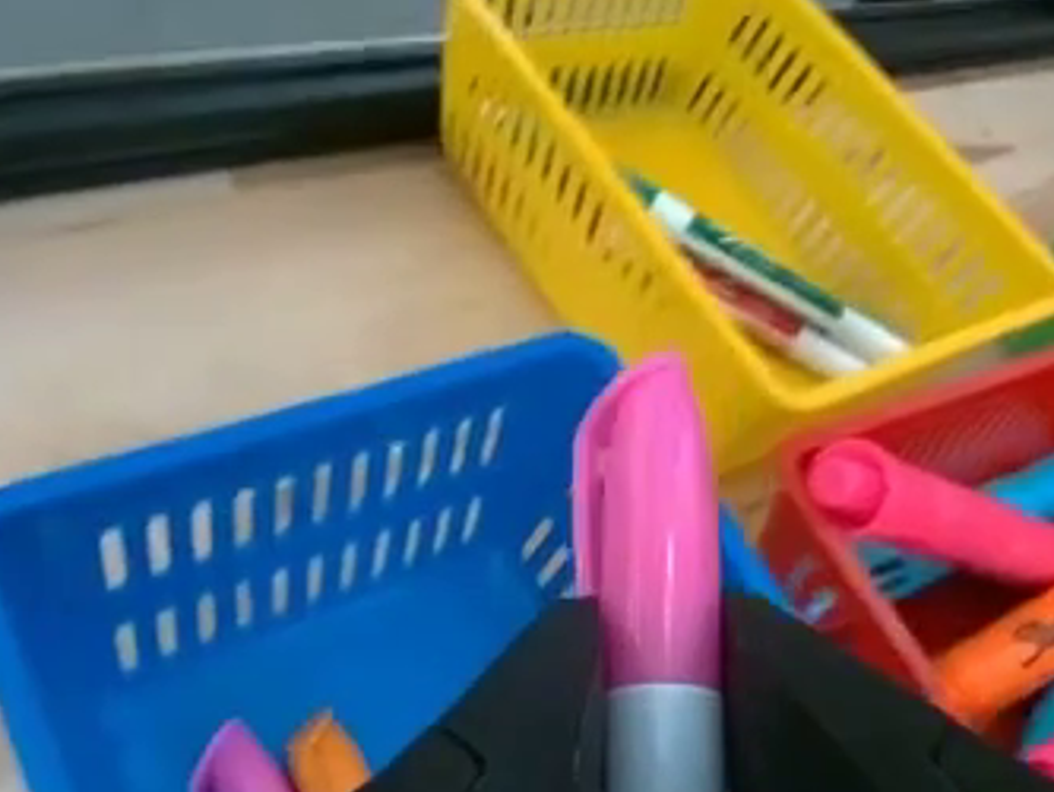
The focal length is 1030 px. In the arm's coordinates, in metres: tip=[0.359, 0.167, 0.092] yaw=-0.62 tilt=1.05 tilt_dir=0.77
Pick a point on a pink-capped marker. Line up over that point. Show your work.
Pink-capped marker: at (650, 635)
Where the gripper would land: (668, 648)
Gap right in the image ≈ -0.006 m
Gap up in the image ≈ -0.004 m
Image right, in the arm's axes = (cos(yaw), sin(yaw)) = (cos(-0.62), sin(-0.62)) = (0.814, -0.581)
Image up, in the arm's axes = (-sin(yaw), cos(yaw)) = (0.581, 0.814)
Move = gap right × image right + gap up × image up = -0.006 × (0.814, -0.581) + (-0.004) × (0.581, 0.814) = (-0.007, 0.000) m
Goal = tip + move = (0.359, 0.167) + (-0.007, 0.000) = (0.352, 0.167) m
Length of the move = √((-0.007)² + 0.000²) = 0.007 m
Already lined up (within 0.02 m)? 0.007 < 0.02, so yes
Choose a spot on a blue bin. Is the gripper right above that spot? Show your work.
Blue bin: at (238, 574)
Where the gripper would land: (668, 648)
Gap right in the image ≈ -0.050 m
Gap up in the image ≈ 0.044 m
Image right, in the arm's axes = (cos(yaw), sin(yaw)) = (cos(-0.62), sin(-0.62)) = (0.814, -0.581)
Image up, in the arm's axes = (-sin(yaw), cos(yaw)) = (0.581, 0.814)
Move = gap right × image right + gap up × image up = -0.050 × (0.814, -0.581) + 0.044 × (0.581, 0.814) = (-0.015, 0.065) m
Goal = tip + move = (0.359, 0.167) + (-0.015, 0.065) = (0.344, 0.232) m
Length of the move = √((-0.015)² + 0.065²) = 0.067 m
Lined up (within 0.02 m)? 0.067 ≥ 0.02, so no
